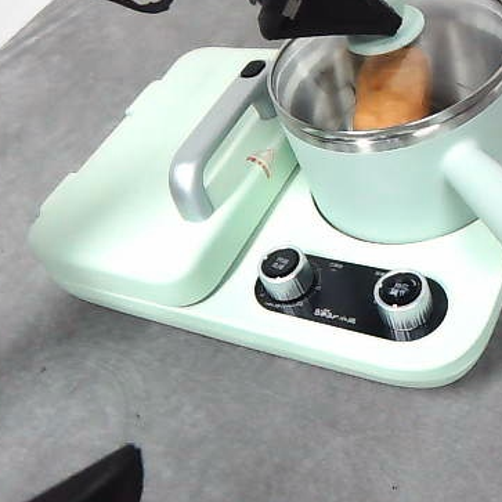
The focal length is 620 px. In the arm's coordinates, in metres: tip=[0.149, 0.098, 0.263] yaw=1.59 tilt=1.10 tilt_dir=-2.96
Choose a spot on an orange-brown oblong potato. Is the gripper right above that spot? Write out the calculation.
Orange-brown oblong potato: pixel (390, 85)
Spot straight below the gripper: below the image
Offset right in the image ≈ -0.001 m
Offset up in the image ≈ 0.295 m
Image right, in the arm's axes = (cos(yaw), sin(yaw)) = (cos(1.59), sin(1.59)) = (-0.019, 1.000)
Image up, in the arm's axes = (-sin(yaw), cos(yaw)) = (-1.000, -0.019)
Move = offset right × image right + offset up × image up = -0.001 × (-0.019, 1.000) + 0.295 × (-1.000, -0.019) = (-0.295, -0.007) m
Goal = tip + move = (0.149, 0.098) + (-0.295, -0.007) = (-0.146, 0.091) m
Length of the move = √((-0.295)² + (-0.007)²) = 0.295 m
Lined up (within 0.02 m)? 0.295 ≥ 0.02, so no
